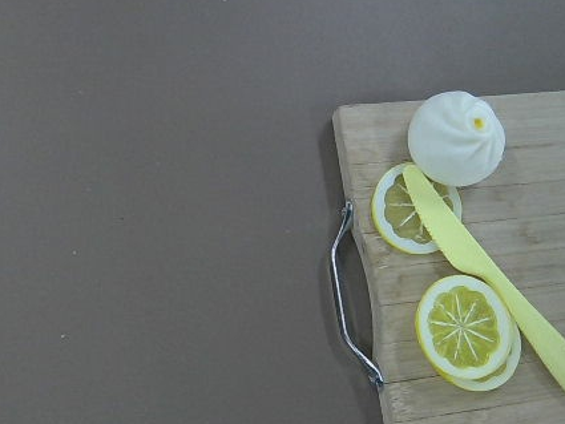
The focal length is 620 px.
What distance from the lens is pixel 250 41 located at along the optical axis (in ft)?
1.359

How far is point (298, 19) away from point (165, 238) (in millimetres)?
177

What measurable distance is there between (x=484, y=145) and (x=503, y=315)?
0.101 meters

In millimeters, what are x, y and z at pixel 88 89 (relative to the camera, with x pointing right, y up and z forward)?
(-122, 77, 384)

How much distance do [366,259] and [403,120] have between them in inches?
3.73

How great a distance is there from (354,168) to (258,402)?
0.154 metres

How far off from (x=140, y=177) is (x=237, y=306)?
9.9 centimetres

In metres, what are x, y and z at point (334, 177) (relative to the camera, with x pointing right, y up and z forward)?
(0.033, 0.022, 0.403)

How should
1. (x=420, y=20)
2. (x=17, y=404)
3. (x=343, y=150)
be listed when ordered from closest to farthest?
(x=17, y=404) → (x=343, y=150) → (x=420, y=20)

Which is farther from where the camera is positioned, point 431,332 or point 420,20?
point 420,20

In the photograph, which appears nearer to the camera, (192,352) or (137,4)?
(192,352)

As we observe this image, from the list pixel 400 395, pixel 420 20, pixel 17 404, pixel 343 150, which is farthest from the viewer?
pixel 420 20

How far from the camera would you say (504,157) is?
414 millimetres

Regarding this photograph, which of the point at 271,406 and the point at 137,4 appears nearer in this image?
the point at 271,406

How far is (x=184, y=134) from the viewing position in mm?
389

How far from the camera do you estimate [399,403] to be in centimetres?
36.2

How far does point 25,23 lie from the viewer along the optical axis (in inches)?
15.18

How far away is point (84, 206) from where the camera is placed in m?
0.366

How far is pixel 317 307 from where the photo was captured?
1.248ft

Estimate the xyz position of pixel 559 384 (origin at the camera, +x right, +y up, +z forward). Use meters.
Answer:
(0.169, -0.106, 0.385)

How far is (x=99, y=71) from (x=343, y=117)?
0.518 feet

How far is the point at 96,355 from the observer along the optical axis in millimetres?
348

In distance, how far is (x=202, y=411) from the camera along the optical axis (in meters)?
0.352
